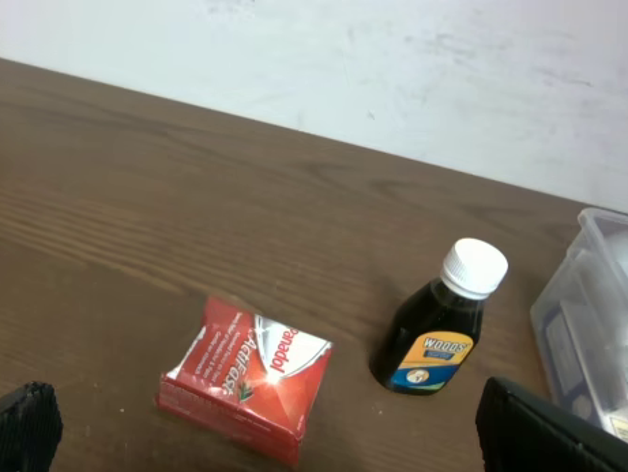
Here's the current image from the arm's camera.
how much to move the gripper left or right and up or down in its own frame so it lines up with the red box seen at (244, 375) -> Left by 7 mm, then down by 101 mm.
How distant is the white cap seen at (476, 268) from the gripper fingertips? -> About 182 mm.
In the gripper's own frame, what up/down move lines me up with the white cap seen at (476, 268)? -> Down by 41 mm.
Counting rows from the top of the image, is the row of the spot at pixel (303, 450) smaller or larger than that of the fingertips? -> Larger.
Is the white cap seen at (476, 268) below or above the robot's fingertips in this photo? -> Above.
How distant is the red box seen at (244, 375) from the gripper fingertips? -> About 157 mm.
